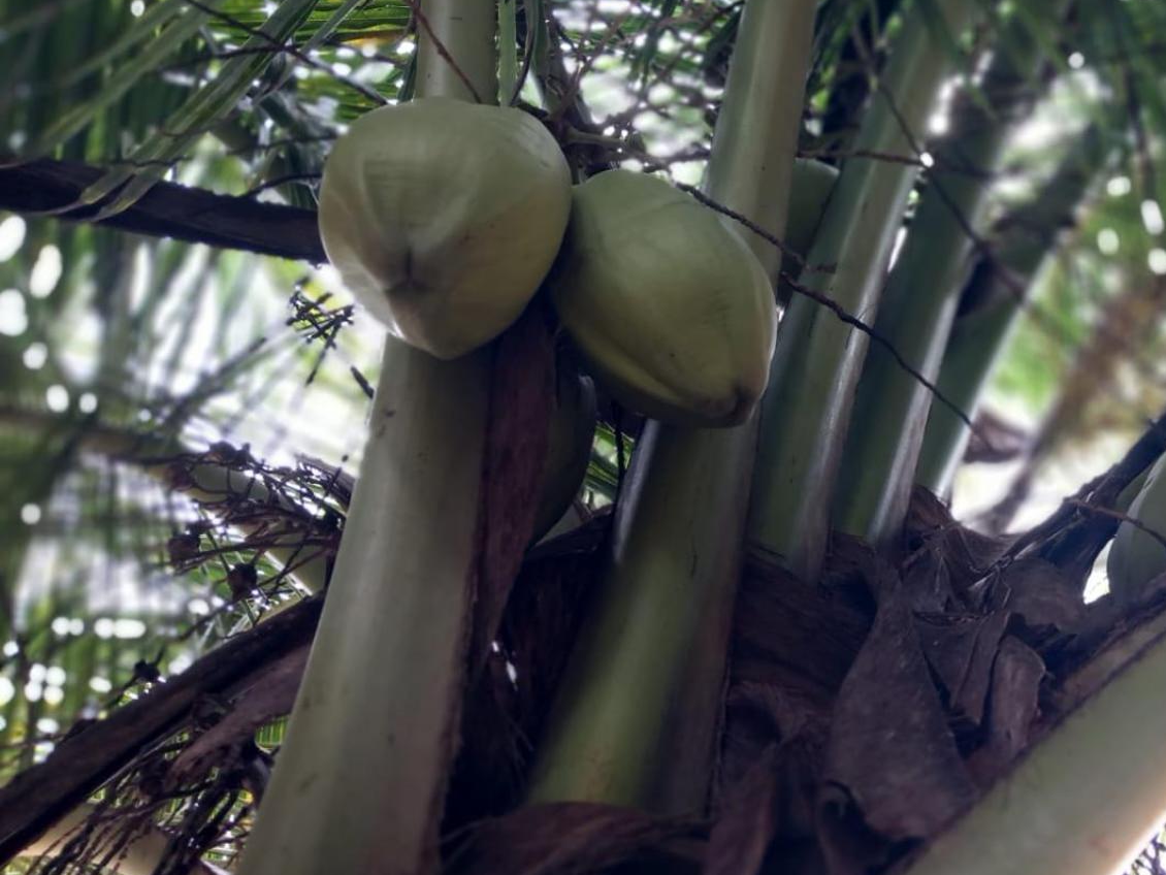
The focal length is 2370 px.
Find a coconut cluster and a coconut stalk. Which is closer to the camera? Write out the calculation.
Coconut cluster: at (528, 228), depth ≈ 191.3 cm
Coconut stalk: at (861, 251), depth ≈ 244.1 cm
Compare the depths: 191.3 < 244.1
Closer to the camera: coconut cluster
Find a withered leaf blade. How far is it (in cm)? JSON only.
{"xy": [896, 730], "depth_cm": 191.7}
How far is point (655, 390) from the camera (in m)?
1.994
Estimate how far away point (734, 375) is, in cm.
199.5
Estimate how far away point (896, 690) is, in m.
1.970
